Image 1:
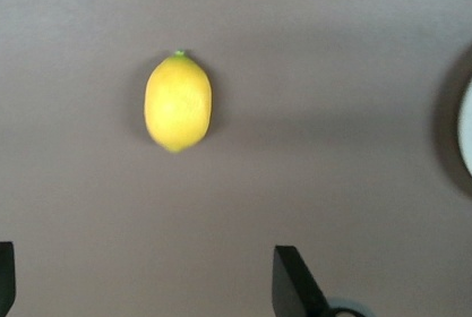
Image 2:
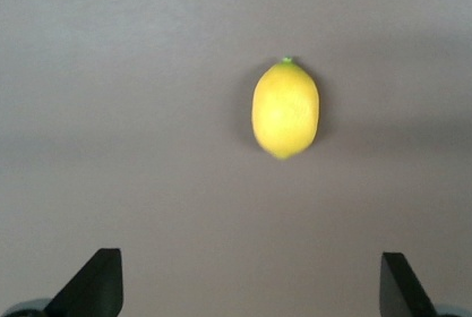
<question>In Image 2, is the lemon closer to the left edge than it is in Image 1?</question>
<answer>no</answer>
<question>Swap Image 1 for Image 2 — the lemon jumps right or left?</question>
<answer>right</answer>
